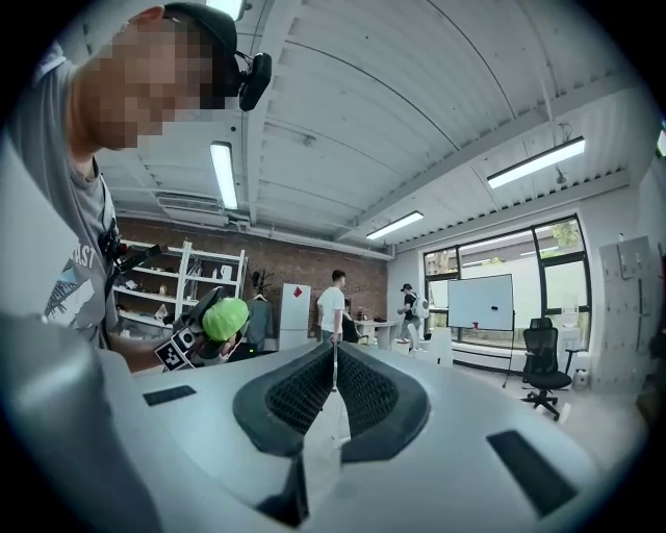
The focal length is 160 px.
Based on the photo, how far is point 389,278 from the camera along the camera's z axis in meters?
4.618

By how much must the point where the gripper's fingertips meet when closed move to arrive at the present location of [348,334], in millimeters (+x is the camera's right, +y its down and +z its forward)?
(241, 1134, 2470)

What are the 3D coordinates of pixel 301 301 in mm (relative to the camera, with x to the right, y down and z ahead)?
(-618, 662, 2853)

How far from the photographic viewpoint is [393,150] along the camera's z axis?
1425mm

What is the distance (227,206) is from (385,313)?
4.593m

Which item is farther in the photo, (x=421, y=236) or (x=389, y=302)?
(x=389, y=302)

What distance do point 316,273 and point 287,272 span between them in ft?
2.269

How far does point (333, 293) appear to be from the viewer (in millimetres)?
2233

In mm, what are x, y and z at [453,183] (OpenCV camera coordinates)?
(1632, -1131, 1717)

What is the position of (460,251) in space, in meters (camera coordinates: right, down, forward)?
(2.860, -0.328, 3.011)

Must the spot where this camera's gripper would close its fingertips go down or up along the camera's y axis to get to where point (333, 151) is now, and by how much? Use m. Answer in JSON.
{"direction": "up", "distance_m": 1.326}

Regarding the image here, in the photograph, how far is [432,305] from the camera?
11.686 ft

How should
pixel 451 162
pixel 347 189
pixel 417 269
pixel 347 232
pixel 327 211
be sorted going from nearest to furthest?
1. pixel 451 162
2. pixel 347 189
3. pixel 327 211
4. pixel 347 232
5. pixel 417 269

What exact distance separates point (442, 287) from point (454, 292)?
899 mm

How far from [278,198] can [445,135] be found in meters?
2.482

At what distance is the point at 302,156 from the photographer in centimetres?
161.6

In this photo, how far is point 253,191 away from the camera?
203.0 centimetres

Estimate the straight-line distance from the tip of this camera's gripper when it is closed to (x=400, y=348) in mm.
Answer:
1299

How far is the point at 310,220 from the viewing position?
3251mm

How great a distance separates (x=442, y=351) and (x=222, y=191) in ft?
8.634

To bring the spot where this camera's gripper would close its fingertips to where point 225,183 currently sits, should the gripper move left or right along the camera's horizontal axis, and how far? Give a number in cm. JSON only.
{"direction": "left", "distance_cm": 125.0}

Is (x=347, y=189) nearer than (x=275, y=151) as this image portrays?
No

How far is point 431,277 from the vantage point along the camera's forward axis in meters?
3.627

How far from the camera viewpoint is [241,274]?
2.887 meters

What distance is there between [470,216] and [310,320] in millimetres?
3984

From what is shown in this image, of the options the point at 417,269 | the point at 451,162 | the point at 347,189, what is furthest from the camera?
the point at 417,269
